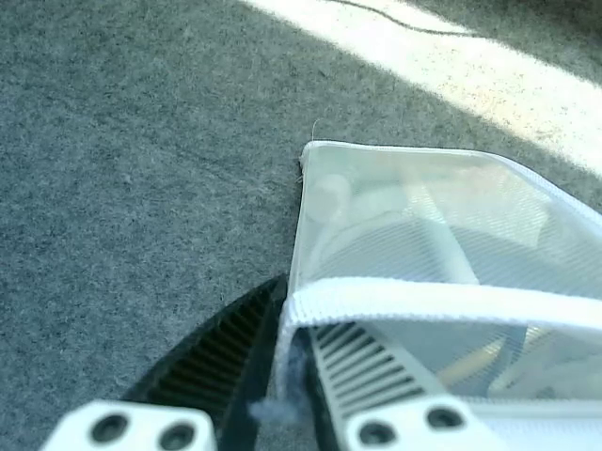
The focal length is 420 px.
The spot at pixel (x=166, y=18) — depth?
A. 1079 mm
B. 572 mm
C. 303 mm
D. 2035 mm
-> C
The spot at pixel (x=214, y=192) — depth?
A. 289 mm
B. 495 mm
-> A
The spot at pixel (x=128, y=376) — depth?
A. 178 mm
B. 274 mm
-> B
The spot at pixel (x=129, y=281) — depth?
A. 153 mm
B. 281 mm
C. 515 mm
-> B
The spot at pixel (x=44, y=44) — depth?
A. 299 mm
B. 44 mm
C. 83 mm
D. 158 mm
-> A
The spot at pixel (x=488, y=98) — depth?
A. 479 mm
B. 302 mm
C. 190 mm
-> B
